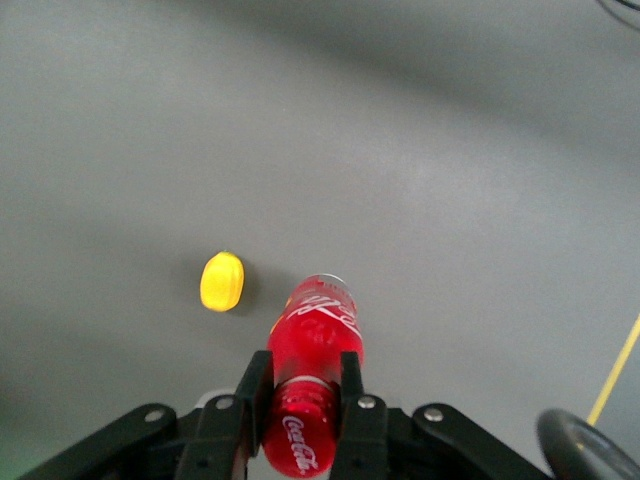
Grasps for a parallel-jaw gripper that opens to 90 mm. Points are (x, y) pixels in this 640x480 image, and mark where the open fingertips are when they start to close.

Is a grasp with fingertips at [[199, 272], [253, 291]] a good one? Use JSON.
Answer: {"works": true}

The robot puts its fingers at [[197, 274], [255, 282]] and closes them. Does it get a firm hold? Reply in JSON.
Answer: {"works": true}

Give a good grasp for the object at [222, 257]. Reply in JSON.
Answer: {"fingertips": [[216, 248], [237, 309]]}

